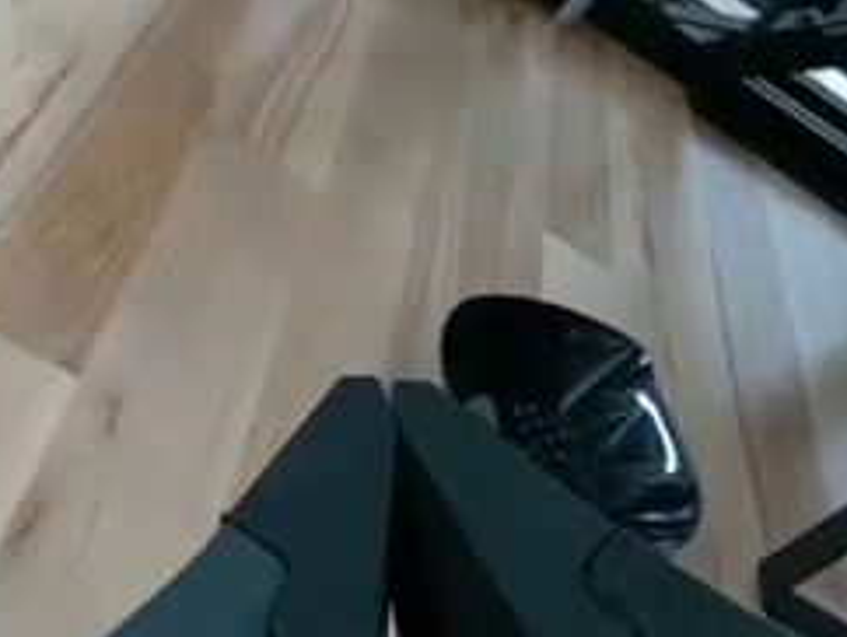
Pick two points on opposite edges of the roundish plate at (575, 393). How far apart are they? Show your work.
Physical size ≈ 8.6 cm
Edge pixels: (462, 302), (697, 490)
Size in the image = √((697 − 462)² + (490 − 302)²) = 301 px
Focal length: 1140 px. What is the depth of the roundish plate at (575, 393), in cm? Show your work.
Depth = focal length × physical size ÷ size in the image = 1140 × 8.6 ÷ 301 = 32.6 cm
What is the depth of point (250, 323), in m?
0.314
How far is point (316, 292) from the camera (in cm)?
33.8
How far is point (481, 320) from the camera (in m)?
0.335
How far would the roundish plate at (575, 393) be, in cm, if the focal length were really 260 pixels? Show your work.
Depth = focal length × physical size ÷ size in the image = 260 × 8.6 ÷ 301 = 7.4 cm
